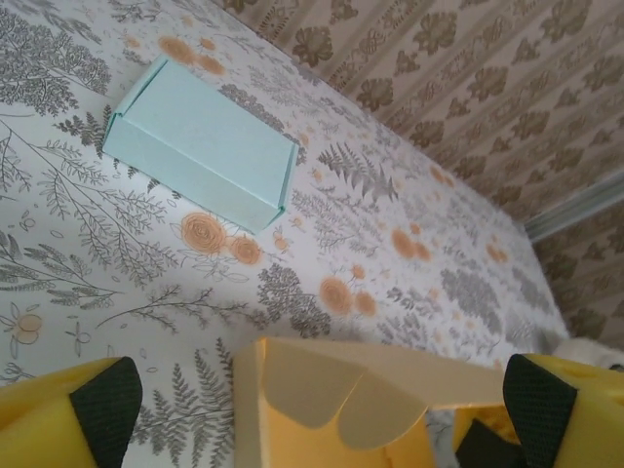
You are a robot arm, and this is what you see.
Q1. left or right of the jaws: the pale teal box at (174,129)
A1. Left, I think.

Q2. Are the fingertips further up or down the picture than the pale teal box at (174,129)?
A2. The fingertips are further down in the picture.

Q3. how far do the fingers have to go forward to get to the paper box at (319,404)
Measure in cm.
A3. Estimated 7.0 centimeters.

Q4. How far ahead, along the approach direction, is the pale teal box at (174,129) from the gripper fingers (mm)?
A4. Approximately 243 millimeters.

